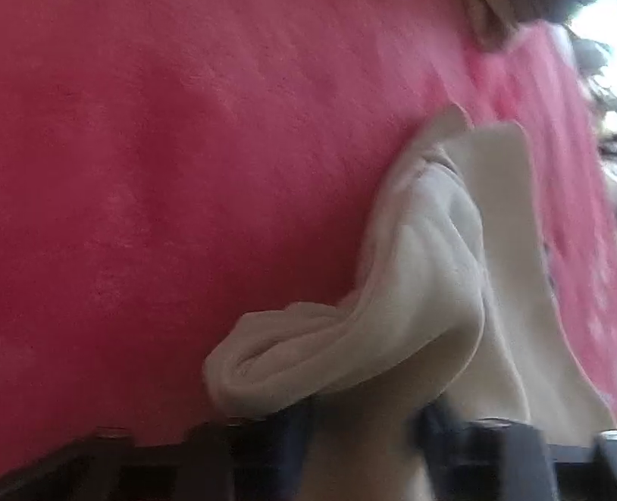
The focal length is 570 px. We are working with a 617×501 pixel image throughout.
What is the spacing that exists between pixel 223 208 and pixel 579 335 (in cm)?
45.0

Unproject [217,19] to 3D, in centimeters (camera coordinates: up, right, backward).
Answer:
(7.1, -2.9, -16.7)

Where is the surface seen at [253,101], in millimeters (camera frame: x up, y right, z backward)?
(47, -18, -176)

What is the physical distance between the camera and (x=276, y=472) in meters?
0.094

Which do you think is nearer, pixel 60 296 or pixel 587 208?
pixel 60 296

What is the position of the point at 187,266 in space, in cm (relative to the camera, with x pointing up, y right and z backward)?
(-0.4, -3.2, -14.8)

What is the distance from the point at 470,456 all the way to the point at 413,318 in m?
0.047

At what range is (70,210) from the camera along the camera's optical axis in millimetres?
123

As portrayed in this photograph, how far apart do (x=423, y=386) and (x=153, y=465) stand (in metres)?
0.077

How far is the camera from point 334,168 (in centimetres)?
20.7

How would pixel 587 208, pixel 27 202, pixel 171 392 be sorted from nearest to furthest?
pixel 27 202, pixel 171 392, pixel 587 208

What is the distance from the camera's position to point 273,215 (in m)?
0.177

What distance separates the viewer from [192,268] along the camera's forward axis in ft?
0.490

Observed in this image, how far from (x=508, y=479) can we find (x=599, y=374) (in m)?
0.571

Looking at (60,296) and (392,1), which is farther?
(392,1)

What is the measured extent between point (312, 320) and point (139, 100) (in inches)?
2.83

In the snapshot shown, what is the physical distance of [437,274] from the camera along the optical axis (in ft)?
0.475

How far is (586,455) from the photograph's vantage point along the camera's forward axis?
0.283 feet

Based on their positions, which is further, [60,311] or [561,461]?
[60,311]

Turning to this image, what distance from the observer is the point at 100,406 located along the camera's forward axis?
0.400ft

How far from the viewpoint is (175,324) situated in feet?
0.468

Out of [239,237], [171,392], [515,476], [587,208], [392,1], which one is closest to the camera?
[515,476]

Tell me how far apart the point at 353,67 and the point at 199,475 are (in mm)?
183
